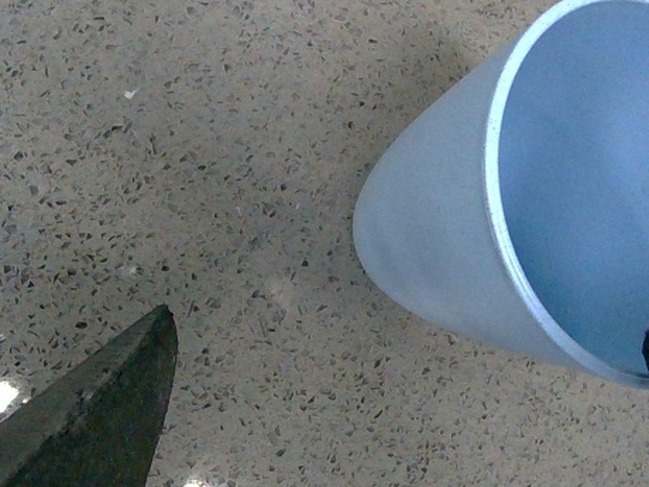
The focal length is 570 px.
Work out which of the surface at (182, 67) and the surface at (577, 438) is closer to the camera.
Out of the surface at (182, 67) and the surface at (577, 438), closest to the camera is the surface at (182, 67).
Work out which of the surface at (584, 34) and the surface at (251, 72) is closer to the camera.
Out of the surface at (584, 34) and the surface at (251, 72), closest to the camera is the surface at (584, 34).
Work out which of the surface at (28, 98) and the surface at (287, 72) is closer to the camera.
Out of the surface at (28, 98) and the surface at (287, 72), closest to the camera is the surface at (28, 98).
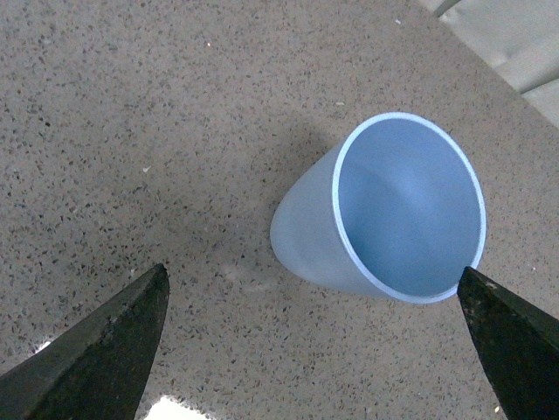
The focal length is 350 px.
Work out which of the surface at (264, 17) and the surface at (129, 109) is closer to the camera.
Out of the surface at (264, 17) and the surface at (129, 109), closest to the camera is the surface at (129, 109).
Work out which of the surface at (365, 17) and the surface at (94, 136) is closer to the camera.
Out of the surface at (365, 17) and the surface at (94, 136), closest to the camera is the surface at (94, 136).
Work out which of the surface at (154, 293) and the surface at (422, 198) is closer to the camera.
Out of the surface at (154, 293) and the surface at (422, 198), closest to the camera is the surface at (154, 293).
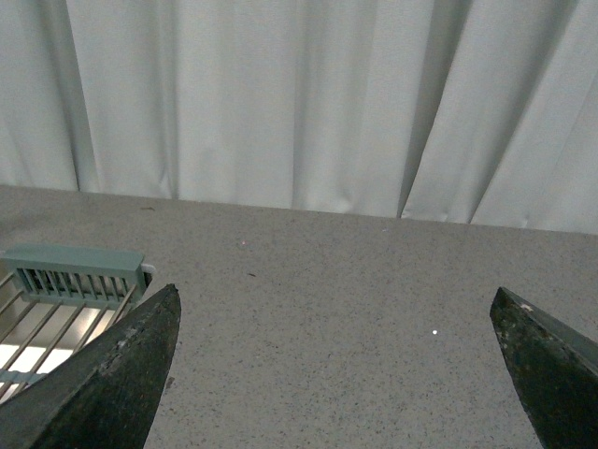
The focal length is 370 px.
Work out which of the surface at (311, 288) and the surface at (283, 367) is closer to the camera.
Out of the surface at (311, 288) and the surface at (283, 367), closest to the camera is the surface at (283, 367).
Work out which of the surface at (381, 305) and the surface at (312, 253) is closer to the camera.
Out of the surface at (381, 305) and the surface at (312, 253), closest to the camera is the surface at (381, 305).
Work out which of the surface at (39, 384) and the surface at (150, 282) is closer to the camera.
Out of the surface at (39, 384) and the surface at (150, 282), closest to the camera is the surface at (39, 384).
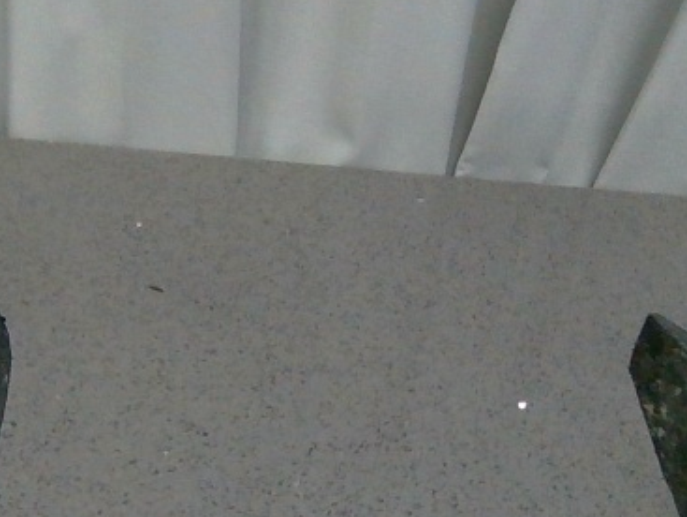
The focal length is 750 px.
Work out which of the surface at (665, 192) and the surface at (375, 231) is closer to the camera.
Out of the surface at (665, 192) and the surface at (375, 231), closest to the camera is the surface at (375, 231).
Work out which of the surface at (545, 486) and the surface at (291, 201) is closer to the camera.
Out of the surface at (545, 486) and the surface at (291, 201), closest to the camera is the surface at (545, 486).
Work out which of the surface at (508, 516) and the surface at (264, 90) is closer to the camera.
Out of the surface at (508, 516) and the surface at (264, 90), closest to the camera is the surface at (508, 516).
